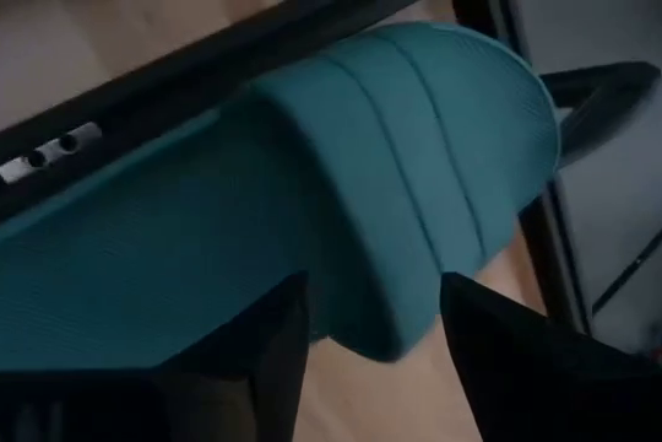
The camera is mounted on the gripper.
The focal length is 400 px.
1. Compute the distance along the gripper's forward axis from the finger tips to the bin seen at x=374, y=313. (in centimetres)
About 1 centimetre.
